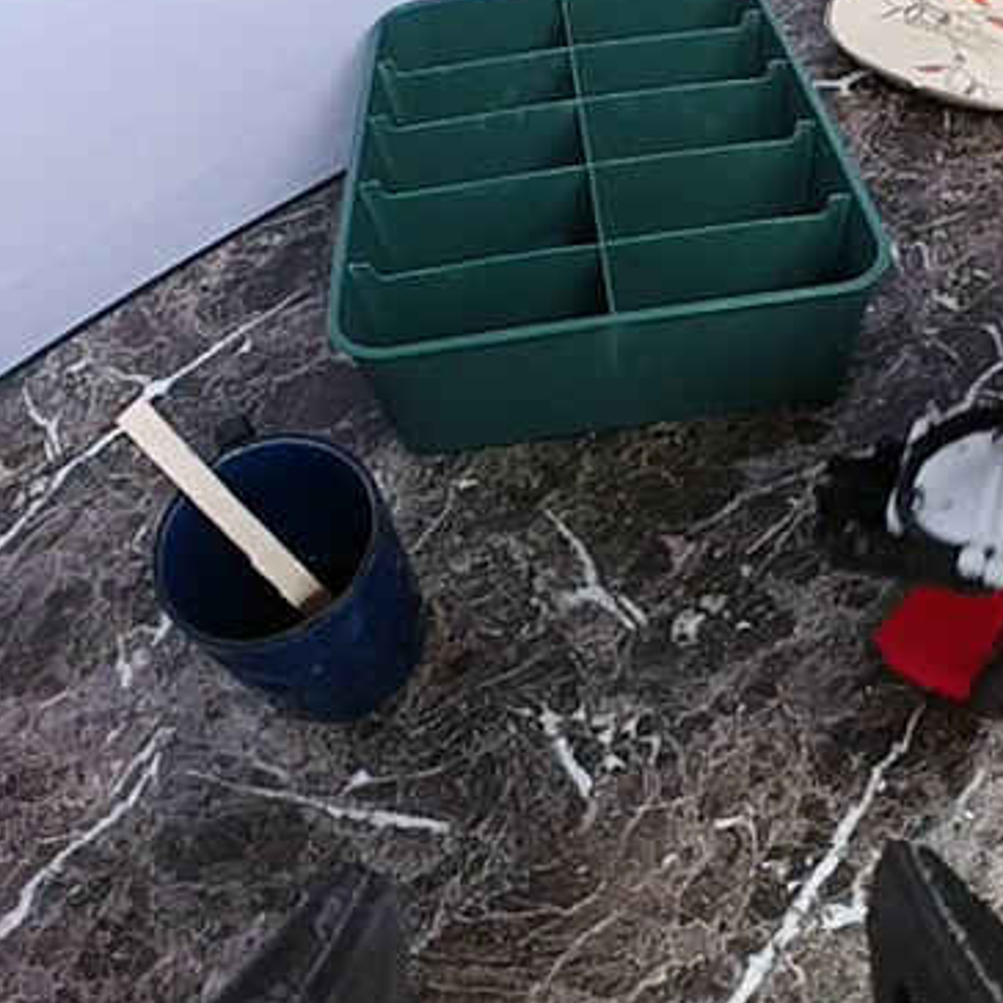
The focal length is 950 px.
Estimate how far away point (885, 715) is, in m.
0.340
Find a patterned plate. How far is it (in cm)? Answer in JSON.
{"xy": [960, 34], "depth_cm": 62.2}
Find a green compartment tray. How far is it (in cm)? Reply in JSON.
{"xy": [544, 194], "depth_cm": 45.6}
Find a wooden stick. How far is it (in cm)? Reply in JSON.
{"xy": [139, 420], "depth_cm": 32.0}
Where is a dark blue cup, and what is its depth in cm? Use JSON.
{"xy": [337, 662], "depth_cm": 31.5}
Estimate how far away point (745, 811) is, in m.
0.323
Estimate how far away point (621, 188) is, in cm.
46.0
